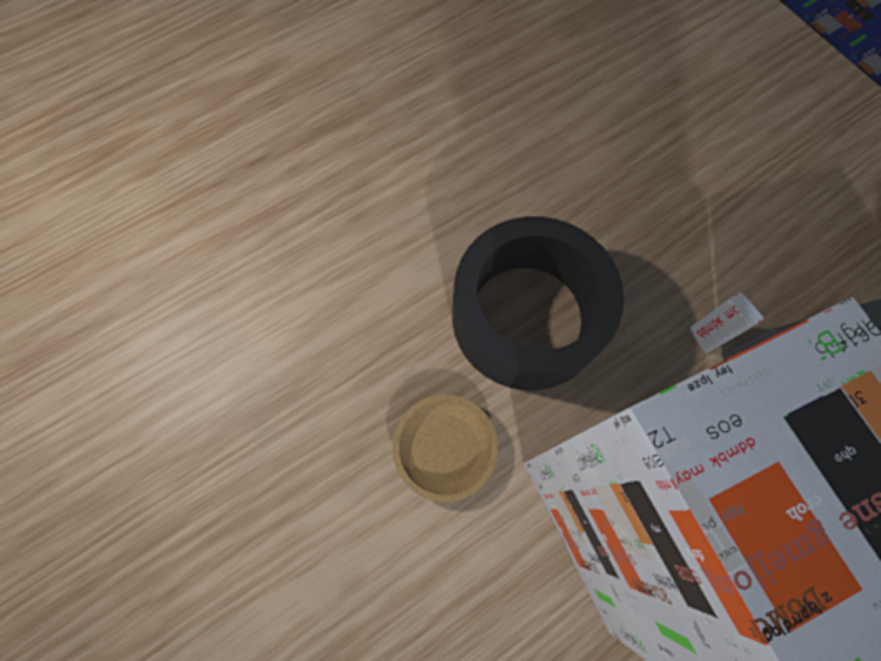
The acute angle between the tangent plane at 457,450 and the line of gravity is 90 deg.
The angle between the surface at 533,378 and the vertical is 2 deg.
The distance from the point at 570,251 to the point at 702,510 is 22 cm.
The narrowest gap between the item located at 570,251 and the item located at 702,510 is 3 cm.
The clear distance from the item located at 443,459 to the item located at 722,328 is 15 cm.
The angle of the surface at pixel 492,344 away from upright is 89 deg.
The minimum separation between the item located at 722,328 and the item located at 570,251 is 6 cm.
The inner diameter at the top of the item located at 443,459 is 6 cm.
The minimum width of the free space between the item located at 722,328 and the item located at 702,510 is 7 cm.
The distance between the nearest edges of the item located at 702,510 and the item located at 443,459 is 2 cm.
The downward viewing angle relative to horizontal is 72 deg.
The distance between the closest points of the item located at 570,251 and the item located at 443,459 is 2 cm.
